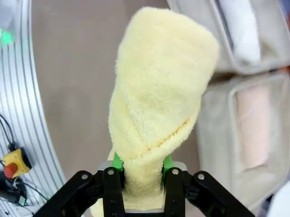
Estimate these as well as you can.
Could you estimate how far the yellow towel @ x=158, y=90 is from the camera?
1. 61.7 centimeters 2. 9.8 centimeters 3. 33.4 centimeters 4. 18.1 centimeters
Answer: 2. 9.8 centimeters
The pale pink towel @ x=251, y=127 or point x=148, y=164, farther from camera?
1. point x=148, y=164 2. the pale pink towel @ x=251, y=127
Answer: 2. the pale pink towel @ x=251, y=127
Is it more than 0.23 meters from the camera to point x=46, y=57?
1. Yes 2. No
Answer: 1. Yes
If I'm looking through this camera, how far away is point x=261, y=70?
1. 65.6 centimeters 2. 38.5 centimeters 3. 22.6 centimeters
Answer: 3. 22.6 centimeters
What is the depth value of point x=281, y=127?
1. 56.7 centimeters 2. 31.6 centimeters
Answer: 2. 31.6 centimeters
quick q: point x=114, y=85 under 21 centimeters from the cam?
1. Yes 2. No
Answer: 2. No
